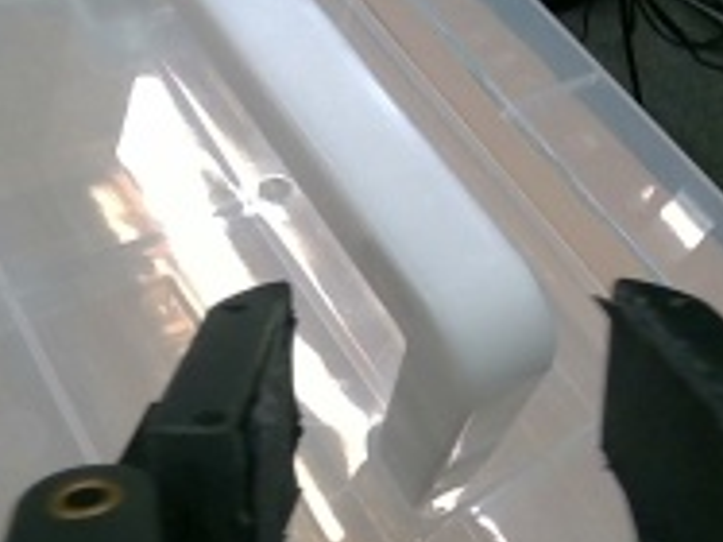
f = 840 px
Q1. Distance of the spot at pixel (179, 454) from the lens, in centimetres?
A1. 7.3

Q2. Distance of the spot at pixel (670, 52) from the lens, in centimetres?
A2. 164.6

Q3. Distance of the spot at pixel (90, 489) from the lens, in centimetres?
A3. 6.9

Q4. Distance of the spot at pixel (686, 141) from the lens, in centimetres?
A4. 150.7

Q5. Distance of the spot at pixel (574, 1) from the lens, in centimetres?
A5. 162.1

